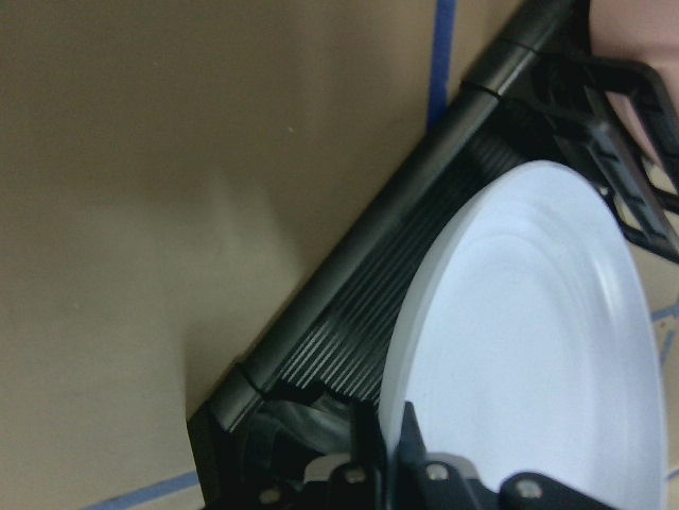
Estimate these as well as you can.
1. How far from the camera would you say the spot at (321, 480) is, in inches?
4.6 inches
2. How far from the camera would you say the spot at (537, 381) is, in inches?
8.9 inches
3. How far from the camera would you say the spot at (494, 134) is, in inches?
8.7 inches
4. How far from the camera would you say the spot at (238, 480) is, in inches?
8.6 inches
